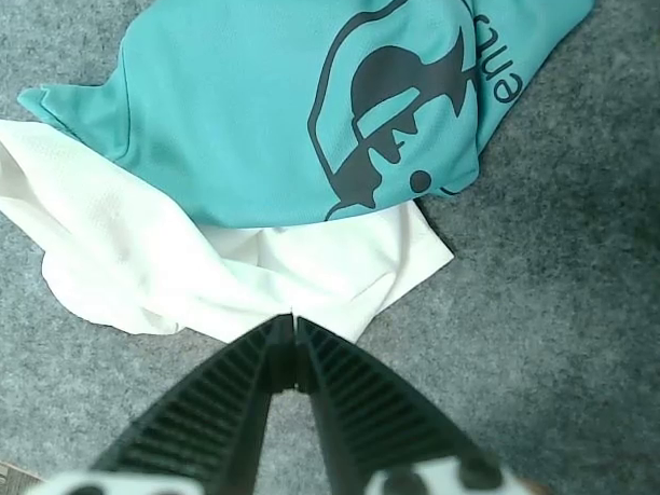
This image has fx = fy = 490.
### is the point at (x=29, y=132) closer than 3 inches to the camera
No.

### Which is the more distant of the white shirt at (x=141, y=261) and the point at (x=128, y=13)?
The point at (x=128, y=13).

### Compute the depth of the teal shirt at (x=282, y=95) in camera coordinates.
8.5 inches.

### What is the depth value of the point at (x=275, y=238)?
8.9 inches.

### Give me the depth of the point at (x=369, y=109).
8.4 inches.

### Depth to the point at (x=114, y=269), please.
7.9 inches.

